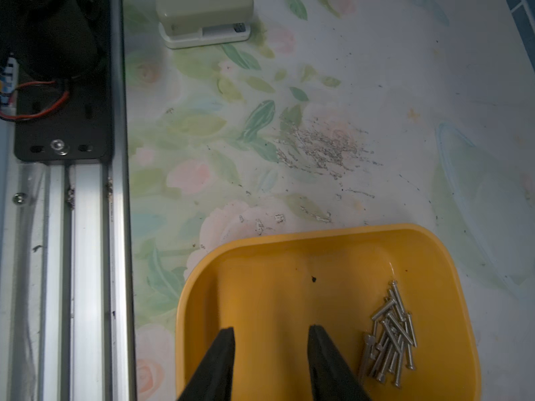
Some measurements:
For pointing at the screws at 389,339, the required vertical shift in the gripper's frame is down.
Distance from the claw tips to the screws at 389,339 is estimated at 22.0 cm.
